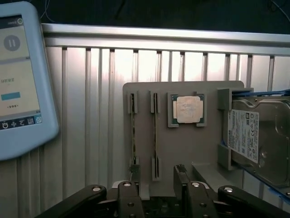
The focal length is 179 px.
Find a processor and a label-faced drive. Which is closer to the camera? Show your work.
Processor: pixel (188, 109), depth ~ 29.1 cm
Label-faced drive: pixel (256, 141), depth ~ 21.6 cm
Comparison: 21.6 < 29.1
Answer: label-faced drive
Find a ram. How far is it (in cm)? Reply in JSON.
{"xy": [156, 131], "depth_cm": 29.4}
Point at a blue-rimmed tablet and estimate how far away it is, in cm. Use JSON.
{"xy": [18, 77], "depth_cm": 26.7}
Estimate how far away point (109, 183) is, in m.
0.312
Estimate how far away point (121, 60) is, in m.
0.302
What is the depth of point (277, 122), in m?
0.181
